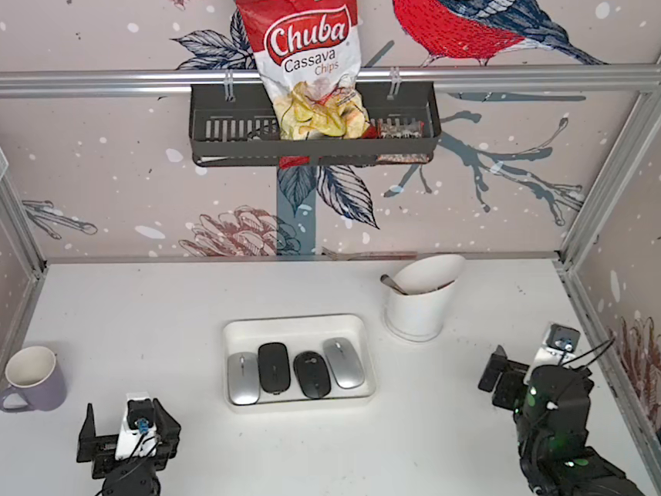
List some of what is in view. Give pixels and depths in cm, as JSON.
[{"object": "red Chuba chips bag", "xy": [316, 94], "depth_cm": 86.7}, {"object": "black hanging wire basket", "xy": [232, 125], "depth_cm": 95.0}]
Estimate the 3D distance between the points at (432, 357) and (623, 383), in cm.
37.3
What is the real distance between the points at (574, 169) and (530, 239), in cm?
17.5
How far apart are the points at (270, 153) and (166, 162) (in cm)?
27.1
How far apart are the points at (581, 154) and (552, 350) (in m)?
0.580
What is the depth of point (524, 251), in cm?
125.7
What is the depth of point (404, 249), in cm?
124.9
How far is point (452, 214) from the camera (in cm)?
122.1
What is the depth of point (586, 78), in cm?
95.2
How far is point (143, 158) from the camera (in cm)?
108.6
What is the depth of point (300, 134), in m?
0.876
